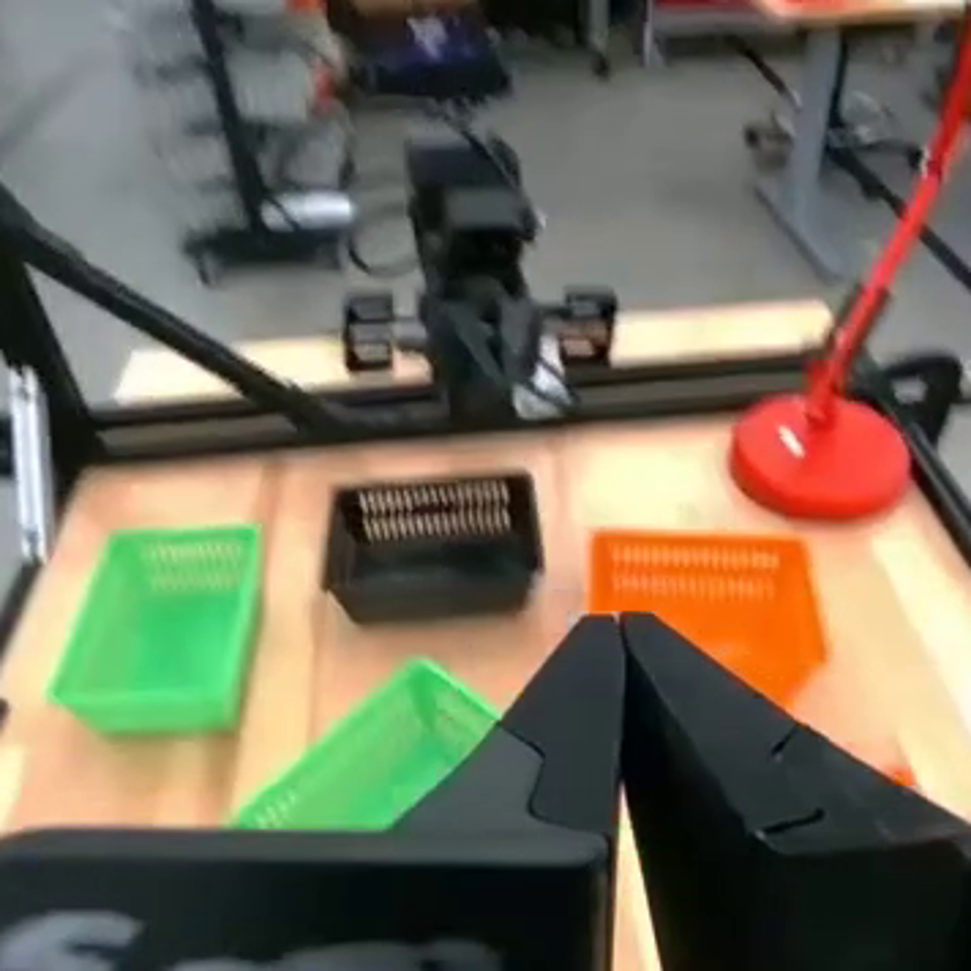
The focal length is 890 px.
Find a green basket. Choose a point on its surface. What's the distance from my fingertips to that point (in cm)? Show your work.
Where the fingertips would meet: at (615, 648), depth ≈ 10.9 cm
Green basket: at (156, 655), depth ≈ 62.5 cm
Ahead = object depth - fingertip depth = 62.5 - 10.9 = 51.6 cm
Right of the fingertips ≈ -27.4 cm
Down from the fingertips ≈ 9.4 cm
Total distance = sqrt(ahead^2 + right^2 + down^2) = sqrt(51.6^2 + (-27.4)^2 + 9.4^2) = 59.2 cm
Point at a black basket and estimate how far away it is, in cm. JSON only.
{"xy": [435, 541], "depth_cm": 70.1}
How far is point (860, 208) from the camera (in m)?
3.026
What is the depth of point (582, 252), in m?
2.824
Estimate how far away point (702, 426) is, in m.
0.800
